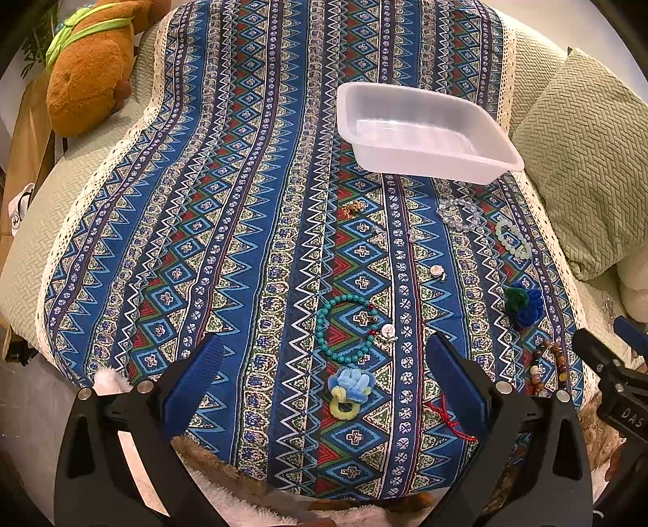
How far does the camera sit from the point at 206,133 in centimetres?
38.9

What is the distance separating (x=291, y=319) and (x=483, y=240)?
25.1 centimetres

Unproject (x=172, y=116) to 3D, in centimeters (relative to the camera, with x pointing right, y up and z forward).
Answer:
(-31.0, 30.6, 37.9)

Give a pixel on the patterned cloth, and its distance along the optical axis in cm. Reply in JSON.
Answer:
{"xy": [243, 203], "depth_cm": 31.0}

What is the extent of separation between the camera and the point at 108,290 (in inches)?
9.08

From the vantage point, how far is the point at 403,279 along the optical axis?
24.5 centimetres

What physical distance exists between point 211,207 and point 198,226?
35mm

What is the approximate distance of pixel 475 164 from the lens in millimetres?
266

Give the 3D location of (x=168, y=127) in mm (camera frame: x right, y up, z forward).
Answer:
(-307, 274, 369)

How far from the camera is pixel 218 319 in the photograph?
22.7cm

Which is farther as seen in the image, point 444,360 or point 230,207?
point 230,207

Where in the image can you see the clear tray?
(425, 132)

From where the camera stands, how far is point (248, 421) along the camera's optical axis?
0.178 meters

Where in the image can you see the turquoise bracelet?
(347,329)

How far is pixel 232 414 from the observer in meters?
0.181

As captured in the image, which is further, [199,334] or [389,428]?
[199,334]

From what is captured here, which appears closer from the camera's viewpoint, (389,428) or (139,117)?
(389,428)

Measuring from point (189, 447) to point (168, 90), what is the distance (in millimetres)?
613

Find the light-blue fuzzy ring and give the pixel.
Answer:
[349, 390]

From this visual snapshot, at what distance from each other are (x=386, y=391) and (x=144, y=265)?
30.6 centimetres

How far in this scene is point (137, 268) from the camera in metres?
0.253
